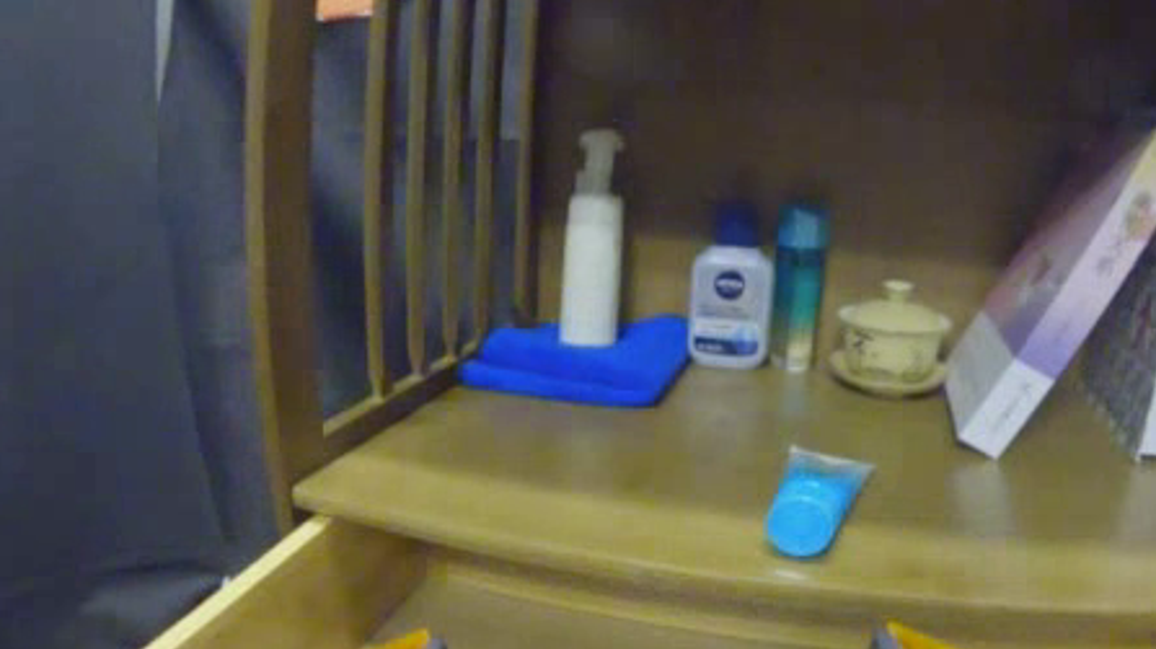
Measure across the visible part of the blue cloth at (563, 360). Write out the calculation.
Real size ~ 15.1 cm
Endpoints: (469, 360), (686, 360)
Size in the image = 686 - 469 = 217 px
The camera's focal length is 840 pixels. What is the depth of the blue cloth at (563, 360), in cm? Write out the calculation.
Distance from the camera = focal length * real size / size in the image = 840 * 15.1 / 217 = 58.5 cm
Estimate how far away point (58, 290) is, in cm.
89.0
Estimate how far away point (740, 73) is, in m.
0.619
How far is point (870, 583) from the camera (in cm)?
32.4
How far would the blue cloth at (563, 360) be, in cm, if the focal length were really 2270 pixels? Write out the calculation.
Distance from the camera = focal length * real size / size in the image = 2270 * 15.1 / 217 = 158.0 cm
